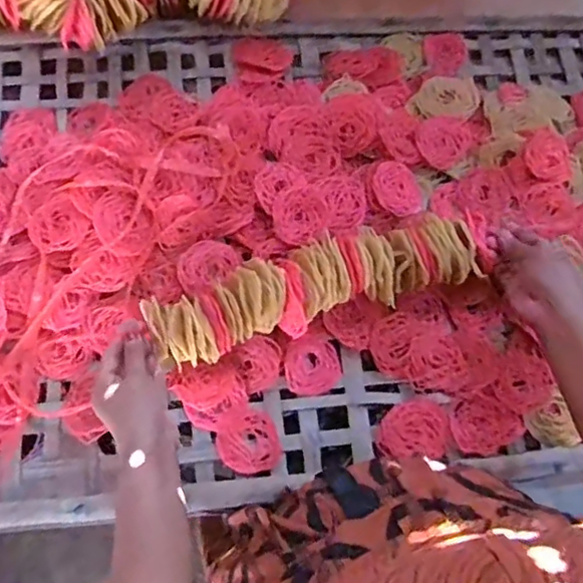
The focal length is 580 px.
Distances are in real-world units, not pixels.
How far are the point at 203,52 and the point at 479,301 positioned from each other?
469 millimetres

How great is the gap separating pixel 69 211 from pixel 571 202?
1.911 feet

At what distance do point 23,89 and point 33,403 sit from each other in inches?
15.52

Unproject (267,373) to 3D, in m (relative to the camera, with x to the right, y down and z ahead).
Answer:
(-0.027, 0.087, 0.631)

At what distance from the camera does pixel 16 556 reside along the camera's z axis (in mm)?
1251

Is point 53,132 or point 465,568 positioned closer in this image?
point 465,568

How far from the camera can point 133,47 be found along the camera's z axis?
0.73m

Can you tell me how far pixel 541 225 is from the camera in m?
0.70

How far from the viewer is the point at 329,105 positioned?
700mm

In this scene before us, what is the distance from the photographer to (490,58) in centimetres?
78.4

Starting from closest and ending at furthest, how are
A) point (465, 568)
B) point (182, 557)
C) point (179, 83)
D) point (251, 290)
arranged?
point (465, 568) → point (182, 557) → point (251, 290) → point (179, 83)

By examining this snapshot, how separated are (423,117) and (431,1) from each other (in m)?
0.26

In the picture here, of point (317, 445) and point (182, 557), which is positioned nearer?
point (182, 557)

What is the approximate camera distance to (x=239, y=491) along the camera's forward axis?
597mm

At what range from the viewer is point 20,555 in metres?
1.25

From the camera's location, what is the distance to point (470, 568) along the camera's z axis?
0.32 m

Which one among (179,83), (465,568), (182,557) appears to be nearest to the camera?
(465,568)

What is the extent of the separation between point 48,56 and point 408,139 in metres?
0.47

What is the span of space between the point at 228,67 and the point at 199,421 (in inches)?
17.57

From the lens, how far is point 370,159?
68.9cm

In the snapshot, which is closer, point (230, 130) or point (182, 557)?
point (182, 557)

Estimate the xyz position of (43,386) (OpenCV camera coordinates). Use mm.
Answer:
(-264, 101, 616)

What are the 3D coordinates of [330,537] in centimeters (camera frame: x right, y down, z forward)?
(2.7, 17.1, 42.1)
